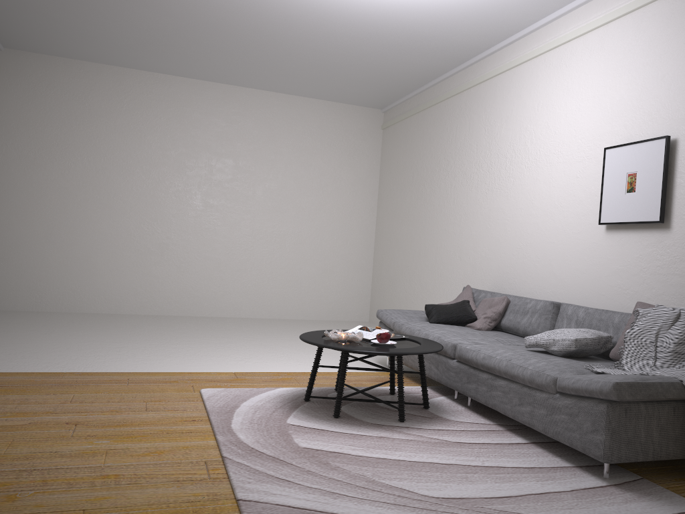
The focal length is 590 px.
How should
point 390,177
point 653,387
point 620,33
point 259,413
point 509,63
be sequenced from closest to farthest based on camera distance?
point 653,387 → point 259,413 → point 620,33 → point 509,63 → point 390,177

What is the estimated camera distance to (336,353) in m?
5.97

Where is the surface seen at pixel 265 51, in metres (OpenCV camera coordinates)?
(-1.13, -2.32, 6.70)

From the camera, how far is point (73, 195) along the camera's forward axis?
24.8ft

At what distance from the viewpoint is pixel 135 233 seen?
7.83 meters

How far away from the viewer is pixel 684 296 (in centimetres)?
375

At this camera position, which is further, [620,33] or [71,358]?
[71,358]

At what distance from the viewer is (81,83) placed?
24.8ft

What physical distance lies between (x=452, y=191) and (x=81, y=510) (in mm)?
5302

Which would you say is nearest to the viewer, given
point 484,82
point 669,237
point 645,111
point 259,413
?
point 259,413

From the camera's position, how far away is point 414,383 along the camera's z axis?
15.5 feet

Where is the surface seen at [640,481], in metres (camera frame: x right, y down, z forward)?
(1.31, 1.07, 2.83)

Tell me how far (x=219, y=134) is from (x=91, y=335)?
339 centimetres

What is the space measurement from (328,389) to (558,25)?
11.9 feet

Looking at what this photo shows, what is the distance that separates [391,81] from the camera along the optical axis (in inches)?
295

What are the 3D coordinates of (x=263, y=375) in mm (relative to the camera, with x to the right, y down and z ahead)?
(-801, 919, 4612)

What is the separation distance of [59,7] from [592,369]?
585 cm

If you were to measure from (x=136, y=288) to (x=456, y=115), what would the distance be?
15.4 ft

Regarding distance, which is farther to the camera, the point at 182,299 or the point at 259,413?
the point at 182,299

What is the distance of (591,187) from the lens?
4.62 meters

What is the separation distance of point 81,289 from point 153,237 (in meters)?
1.11

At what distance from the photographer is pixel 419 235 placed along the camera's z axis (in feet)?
24.6

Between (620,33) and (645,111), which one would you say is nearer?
(645,111)
